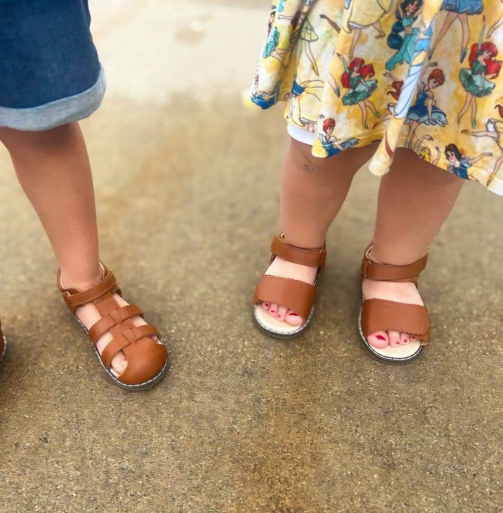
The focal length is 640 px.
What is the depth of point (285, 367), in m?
0.608
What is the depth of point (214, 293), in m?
0.676
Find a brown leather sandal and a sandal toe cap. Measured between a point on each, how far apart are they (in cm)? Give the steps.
Brown leather sandal: pixel (122, 333), depth: about 59.4 cm
Sandal toe cap: pixel (143, 361), depth: about 57.9 cm
Gap in the image plane: about 3.3 cm
Depth gap = 59.4 - 57.9 = 1.5 cm
Total distance = sqrt(gap in the image plane^2 + depth gap^2) = sqrt(3.3^2 + 1.5^2) = 3.6 cm
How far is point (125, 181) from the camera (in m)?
0.815
